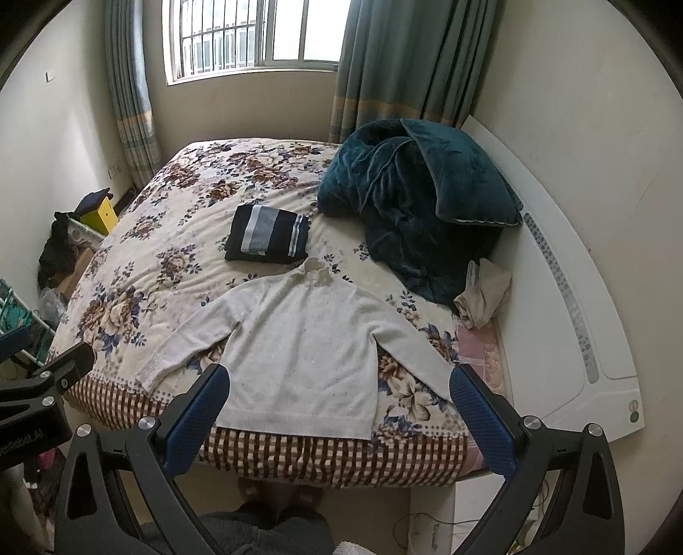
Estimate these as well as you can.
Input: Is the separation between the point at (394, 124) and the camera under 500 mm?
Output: no
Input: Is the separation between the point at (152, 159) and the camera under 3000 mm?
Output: yes
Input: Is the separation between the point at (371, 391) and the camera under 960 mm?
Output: yes
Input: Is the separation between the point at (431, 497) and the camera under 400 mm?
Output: no
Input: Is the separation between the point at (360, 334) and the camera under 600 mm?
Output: no
